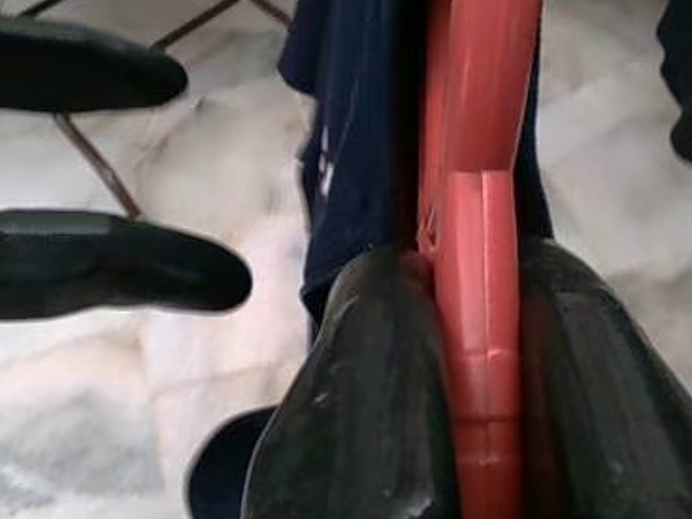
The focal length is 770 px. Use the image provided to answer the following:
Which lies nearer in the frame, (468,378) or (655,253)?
(468,378)

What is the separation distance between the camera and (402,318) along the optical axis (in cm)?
7.0

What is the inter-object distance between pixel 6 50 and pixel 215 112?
3.429 ft

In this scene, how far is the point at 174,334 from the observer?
99.0cm

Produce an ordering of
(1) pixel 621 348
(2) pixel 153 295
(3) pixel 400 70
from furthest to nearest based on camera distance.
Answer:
(2) pixel 153 295
(3) pixel 400 70
(1) pixel 621 348

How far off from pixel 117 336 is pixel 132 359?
4.3cm

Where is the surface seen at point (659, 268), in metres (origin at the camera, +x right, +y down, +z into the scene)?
(0.418, 0.014, 0.997)

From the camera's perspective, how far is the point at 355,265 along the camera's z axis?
3.28 inches

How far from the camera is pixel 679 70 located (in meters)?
0.981

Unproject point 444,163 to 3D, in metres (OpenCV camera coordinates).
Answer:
(0.010, -0.010, 0.077)

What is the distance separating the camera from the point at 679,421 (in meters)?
0.060

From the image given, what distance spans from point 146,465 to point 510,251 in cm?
88.8

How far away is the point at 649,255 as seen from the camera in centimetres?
101.2

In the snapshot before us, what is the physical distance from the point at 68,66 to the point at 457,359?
19.4cm

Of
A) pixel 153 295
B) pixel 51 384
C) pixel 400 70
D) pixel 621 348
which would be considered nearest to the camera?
pixel 621 348

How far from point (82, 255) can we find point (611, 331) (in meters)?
0.137

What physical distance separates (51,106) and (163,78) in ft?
0.114

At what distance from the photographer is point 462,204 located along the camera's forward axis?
7.4cm

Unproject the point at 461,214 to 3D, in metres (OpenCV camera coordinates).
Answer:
(0.011, -0.004, 0.074)

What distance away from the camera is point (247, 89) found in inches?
50.01

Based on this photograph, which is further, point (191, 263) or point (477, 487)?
point (191, 263)

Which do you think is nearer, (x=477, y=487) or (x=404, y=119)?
(x=477, y=487)

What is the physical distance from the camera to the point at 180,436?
0.908 metres
